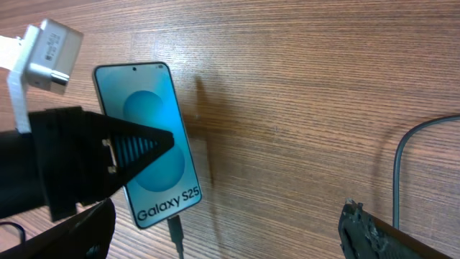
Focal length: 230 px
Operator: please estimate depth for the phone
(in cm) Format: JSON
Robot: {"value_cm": 19.7}
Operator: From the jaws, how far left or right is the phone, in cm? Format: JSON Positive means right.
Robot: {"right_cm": -8.0}
